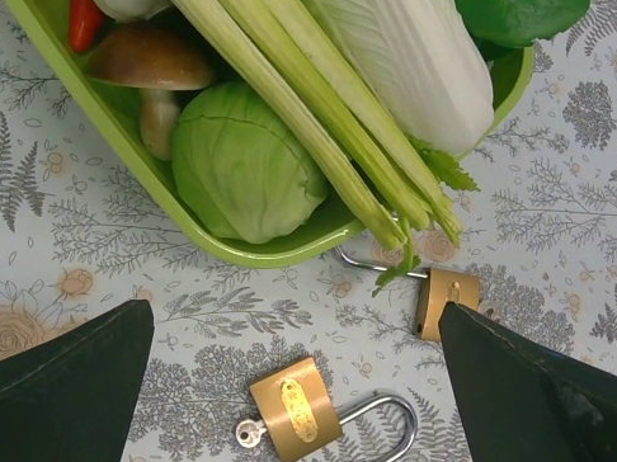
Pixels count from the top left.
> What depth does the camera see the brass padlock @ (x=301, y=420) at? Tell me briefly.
It's roughly 35.5 cm from the lens.
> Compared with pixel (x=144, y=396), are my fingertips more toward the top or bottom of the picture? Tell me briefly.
The fingertips are closer to the top edge than pixel (x=144, y=396).
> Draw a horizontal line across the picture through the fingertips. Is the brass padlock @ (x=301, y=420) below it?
Yes.
